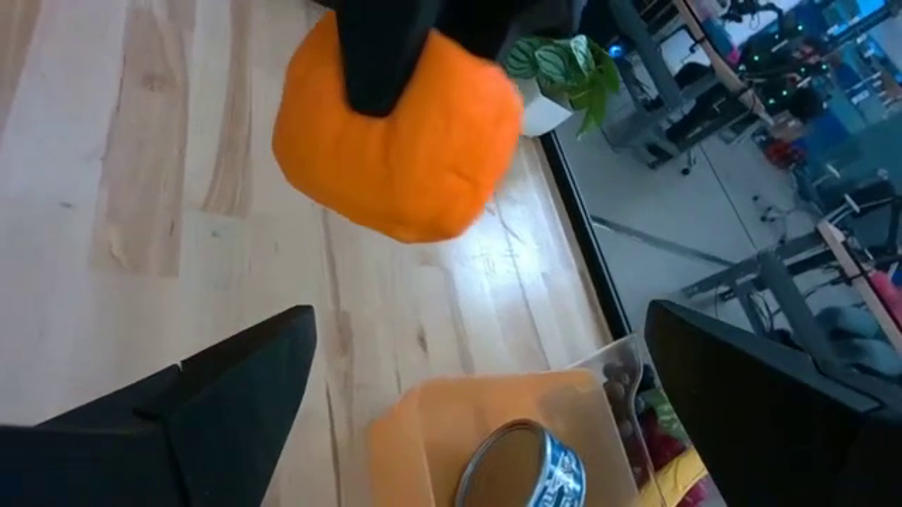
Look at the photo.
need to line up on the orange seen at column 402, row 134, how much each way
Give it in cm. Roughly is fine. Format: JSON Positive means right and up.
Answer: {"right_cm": -2, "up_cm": 4}
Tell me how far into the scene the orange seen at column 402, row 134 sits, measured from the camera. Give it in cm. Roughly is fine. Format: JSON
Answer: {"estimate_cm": 12}
